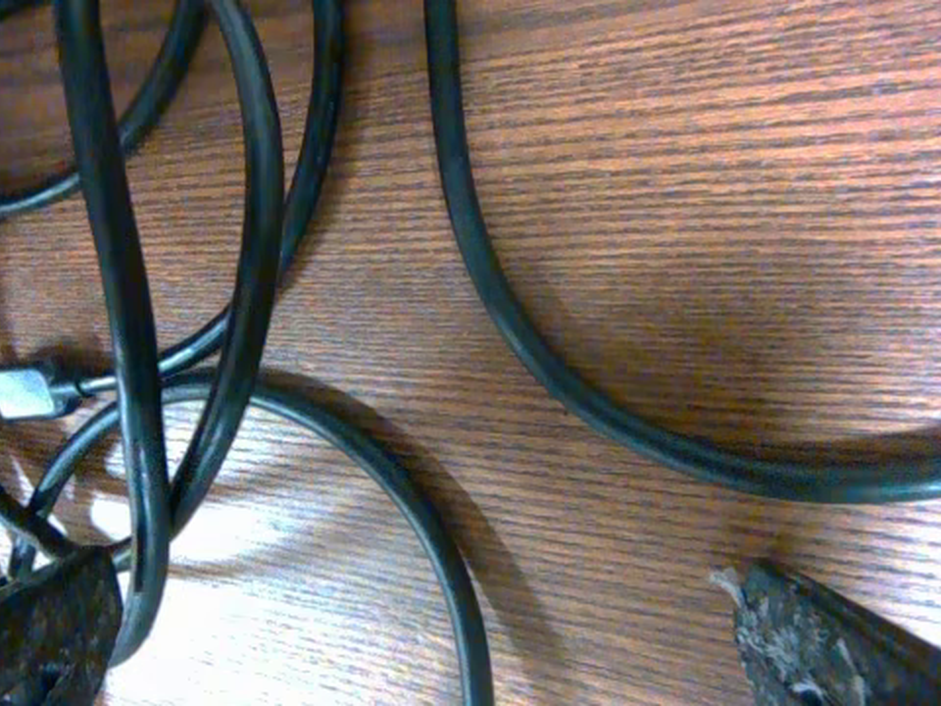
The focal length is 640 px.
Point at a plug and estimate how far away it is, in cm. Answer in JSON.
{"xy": [32, 391], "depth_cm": 15.8}
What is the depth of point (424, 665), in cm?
12.4
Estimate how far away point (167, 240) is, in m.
0.14
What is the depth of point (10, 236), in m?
0.17
